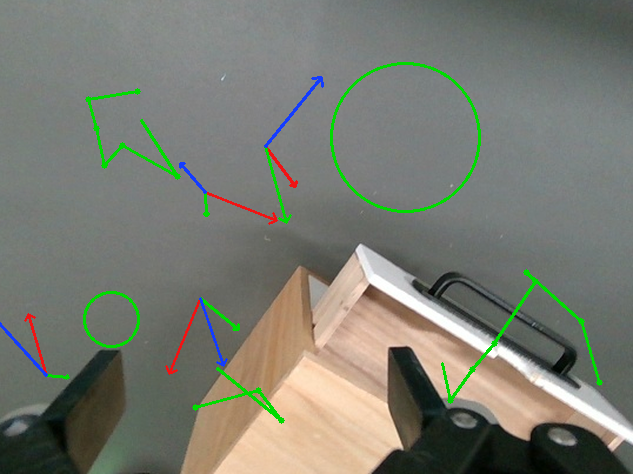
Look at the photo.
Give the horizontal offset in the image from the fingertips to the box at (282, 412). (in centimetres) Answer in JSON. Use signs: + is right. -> {"right_cm": 0.7}
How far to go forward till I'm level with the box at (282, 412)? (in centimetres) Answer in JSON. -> {"answer_cm": 22.9}
